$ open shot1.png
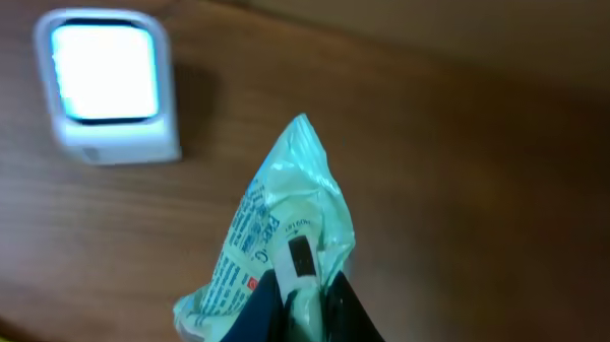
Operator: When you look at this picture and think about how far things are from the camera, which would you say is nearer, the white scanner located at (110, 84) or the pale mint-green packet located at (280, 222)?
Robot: the pale mint-green packet
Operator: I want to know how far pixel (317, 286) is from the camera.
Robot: 0.080 metres
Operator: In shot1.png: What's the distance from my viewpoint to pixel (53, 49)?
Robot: 0.256 metres
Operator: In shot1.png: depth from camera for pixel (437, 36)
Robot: 0.397 metres
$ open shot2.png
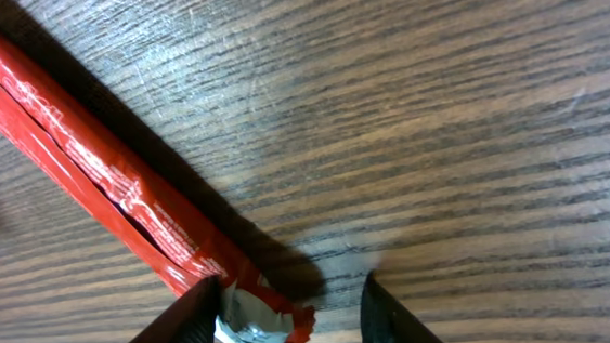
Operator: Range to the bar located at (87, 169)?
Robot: 0.088 metres
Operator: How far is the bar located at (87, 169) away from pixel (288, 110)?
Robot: 0.055 metres
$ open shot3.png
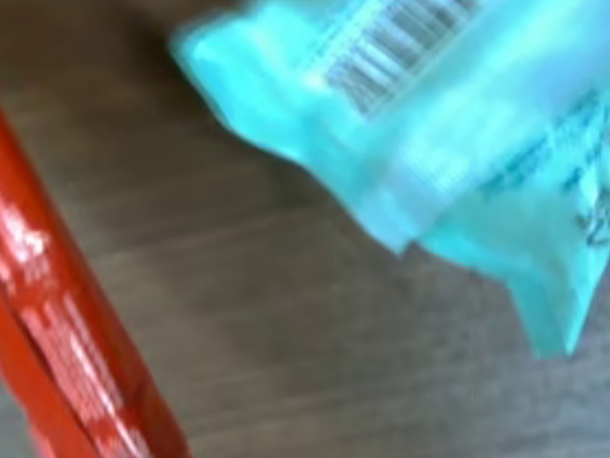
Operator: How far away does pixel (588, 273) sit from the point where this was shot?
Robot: 0.117 metres
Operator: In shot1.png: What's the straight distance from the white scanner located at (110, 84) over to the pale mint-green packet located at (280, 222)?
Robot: 0.246 metres
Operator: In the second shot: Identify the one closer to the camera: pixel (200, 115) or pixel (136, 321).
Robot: pixel (200, 115)
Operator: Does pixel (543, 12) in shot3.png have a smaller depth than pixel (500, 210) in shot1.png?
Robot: yes
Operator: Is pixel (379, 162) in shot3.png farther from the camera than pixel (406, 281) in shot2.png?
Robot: yes
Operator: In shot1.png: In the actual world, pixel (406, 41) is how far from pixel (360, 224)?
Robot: 0.239 metres
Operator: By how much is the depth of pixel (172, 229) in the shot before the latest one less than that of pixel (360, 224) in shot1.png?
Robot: 0.288 metres
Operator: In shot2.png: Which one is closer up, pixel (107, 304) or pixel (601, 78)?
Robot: pixel (601, 78)
